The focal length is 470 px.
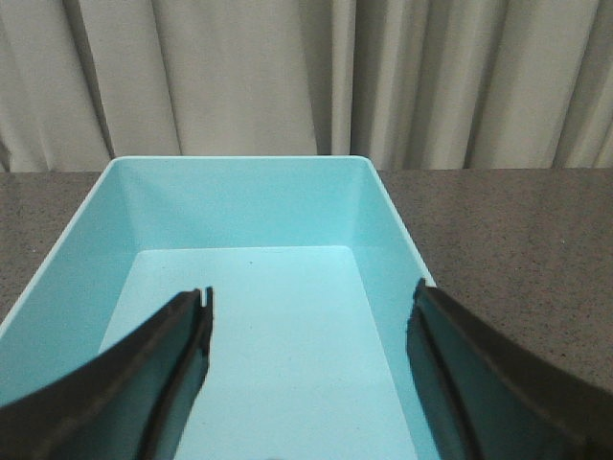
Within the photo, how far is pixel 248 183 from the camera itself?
0.449m

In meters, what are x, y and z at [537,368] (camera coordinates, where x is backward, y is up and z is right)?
(-0.076, -0.026, 0.037)

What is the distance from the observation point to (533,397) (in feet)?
0.223

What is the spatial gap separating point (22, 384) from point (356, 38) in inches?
20.86

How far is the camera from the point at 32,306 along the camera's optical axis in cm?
26.9

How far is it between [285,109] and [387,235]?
306 mm

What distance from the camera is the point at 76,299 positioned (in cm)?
32.6

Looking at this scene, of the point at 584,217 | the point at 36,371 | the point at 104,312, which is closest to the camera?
the point at 36,371

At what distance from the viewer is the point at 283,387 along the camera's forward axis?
336 mm

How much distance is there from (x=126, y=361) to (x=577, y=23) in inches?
26.91

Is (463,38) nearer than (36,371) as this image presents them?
No

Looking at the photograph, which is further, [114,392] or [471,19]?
[471,19]

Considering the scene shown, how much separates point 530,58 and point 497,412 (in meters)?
0.650

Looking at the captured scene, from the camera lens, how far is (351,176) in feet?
1.490

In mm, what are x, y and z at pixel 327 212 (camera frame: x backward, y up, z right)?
(-471, -4, 20)

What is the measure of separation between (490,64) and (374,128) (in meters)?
0.179

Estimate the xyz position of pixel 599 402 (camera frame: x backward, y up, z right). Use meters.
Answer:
(-0.067, -0.027, 0.041)

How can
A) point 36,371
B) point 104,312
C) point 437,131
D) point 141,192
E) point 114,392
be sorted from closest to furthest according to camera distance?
1. point 114,392
2. point 36,371
3. point 104,312
4. point 141,192
5. point 437,131

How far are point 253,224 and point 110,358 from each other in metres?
0.392

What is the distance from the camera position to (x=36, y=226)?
0.512m

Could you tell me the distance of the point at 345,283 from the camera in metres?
0.440

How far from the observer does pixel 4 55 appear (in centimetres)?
55.1

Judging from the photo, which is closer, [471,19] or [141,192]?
[141,192]
